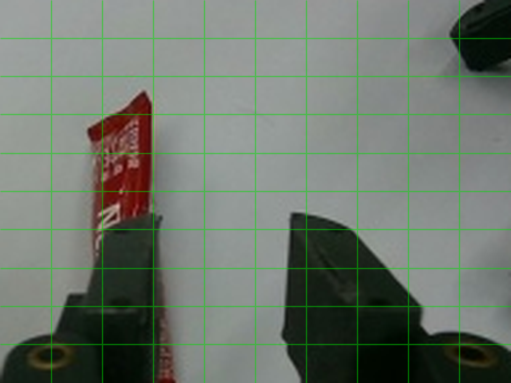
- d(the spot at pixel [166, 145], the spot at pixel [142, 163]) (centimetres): 2.8
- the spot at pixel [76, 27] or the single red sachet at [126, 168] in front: single red sachet at [126, 168]
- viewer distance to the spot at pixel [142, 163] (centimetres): 16.1
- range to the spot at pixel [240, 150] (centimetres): 19.3
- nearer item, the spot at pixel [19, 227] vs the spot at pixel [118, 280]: spot at pixel [118, 280]
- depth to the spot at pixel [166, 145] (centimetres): 18.8
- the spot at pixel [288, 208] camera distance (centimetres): 18.4
